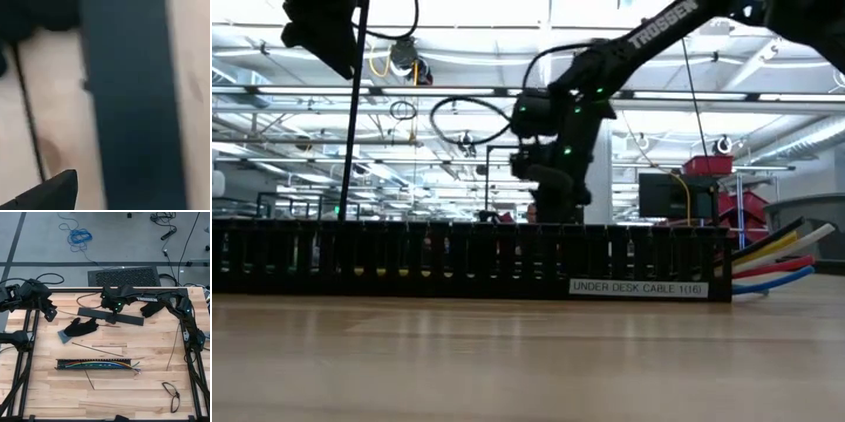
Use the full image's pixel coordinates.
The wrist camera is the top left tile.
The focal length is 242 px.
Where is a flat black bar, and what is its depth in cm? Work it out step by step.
Position in the image: (137, 148)
Edges: (99, 137), (179, 128)
Apparent size = sqrt((179 - 99)^2 + (137 - 128)^2) = 81 px
Real size ≈ 4.8 cm
Depth = focal length * real size / apparent size = 242 * 4.8 / 81 = 14.3 cm
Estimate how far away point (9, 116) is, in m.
0.15
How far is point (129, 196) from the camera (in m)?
0.15
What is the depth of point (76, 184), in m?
0.10
